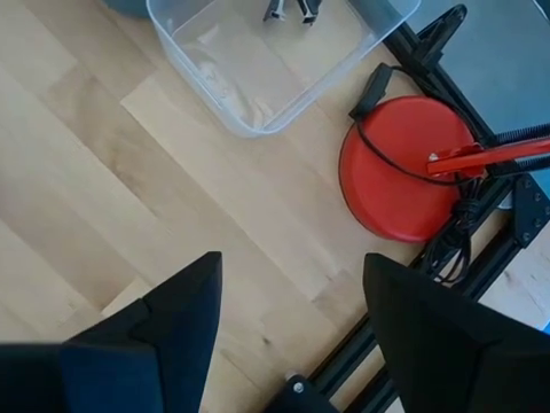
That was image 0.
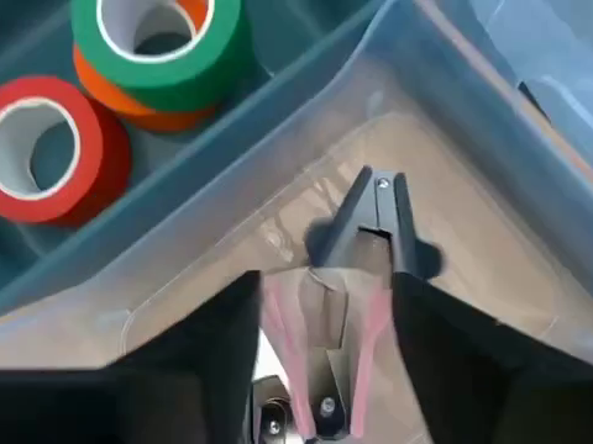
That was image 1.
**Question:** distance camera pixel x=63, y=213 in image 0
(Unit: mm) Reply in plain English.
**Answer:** I'd estimate 314 mm.

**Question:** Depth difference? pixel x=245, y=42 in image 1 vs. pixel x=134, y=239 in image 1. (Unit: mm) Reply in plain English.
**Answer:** 24 mm more distance.

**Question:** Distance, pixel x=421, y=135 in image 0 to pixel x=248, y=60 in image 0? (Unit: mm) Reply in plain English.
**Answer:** I get 184 mm.

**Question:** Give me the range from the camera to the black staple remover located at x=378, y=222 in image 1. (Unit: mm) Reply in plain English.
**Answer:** Approximately 158 mm.

